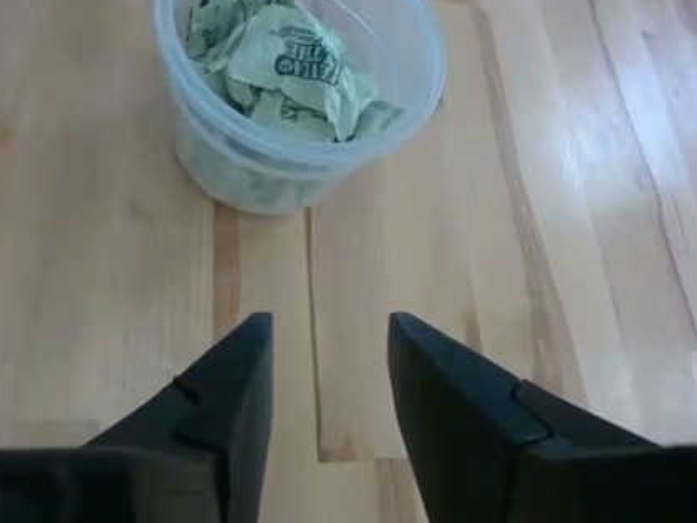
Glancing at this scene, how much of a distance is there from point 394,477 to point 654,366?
0.17 metres

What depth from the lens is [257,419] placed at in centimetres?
8.2

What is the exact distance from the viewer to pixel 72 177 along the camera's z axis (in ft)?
0.73

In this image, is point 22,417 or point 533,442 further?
point 22,417

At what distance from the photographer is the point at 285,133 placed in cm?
19.3

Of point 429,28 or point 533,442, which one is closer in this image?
point 533,442

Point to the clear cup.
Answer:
[298,78]

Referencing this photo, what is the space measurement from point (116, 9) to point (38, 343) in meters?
0.17

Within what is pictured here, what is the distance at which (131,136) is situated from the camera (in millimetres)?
239

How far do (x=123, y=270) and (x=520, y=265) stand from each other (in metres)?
0.20

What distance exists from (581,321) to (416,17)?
183mm

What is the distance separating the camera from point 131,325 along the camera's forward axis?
21.3 centimetres

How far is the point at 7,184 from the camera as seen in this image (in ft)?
0.69

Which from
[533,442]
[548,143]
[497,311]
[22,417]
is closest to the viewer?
[533,442]

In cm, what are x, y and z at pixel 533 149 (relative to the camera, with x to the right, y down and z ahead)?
(10.8, -6.6, 32.9)

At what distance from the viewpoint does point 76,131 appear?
229mm

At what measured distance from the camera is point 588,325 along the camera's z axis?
30.1cm

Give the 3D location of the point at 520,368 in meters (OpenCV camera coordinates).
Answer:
(0.083, 0.052, 0.276)
